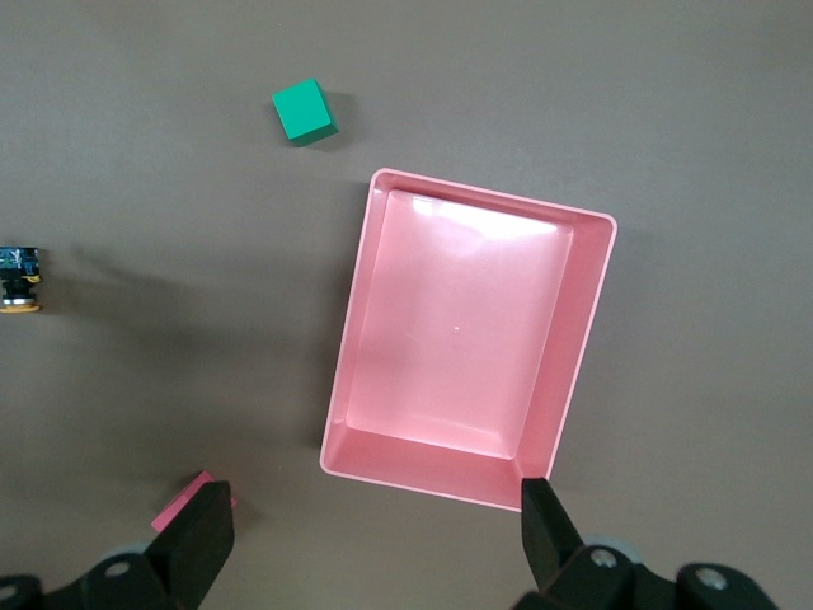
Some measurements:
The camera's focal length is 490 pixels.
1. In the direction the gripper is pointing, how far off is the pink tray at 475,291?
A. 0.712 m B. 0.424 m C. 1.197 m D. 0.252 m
B. 0.424 m
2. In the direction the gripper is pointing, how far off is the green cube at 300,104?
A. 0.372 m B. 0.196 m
A. 0.372 m
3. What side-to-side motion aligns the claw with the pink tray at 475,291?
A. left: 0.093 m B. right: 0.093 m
B. right: 0.093 m
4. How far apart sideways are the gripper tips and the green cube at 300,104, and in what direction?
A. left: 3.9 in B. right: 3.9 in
A. left: 3.9 in
